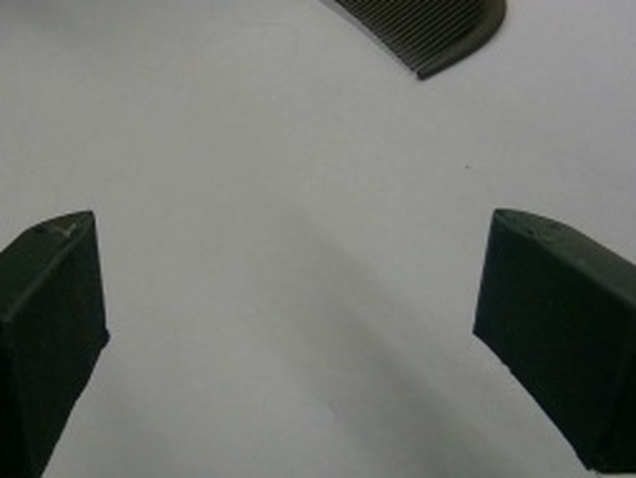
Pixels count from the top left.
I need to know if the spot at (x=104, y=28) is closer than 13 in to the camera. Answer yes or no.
Yes.
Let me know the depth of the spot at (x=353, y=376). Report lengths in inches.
6.0 in.
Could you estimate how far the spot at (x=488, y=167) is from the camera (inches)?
7.1 in.
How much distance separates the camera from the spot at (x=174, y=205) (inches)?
7.6 in.
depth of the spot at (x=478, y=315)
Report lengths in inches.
4.4 in.
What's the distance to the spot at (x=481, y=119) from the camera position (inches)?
7.5 in.
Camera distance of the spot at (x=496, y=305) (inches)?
4.1 in.
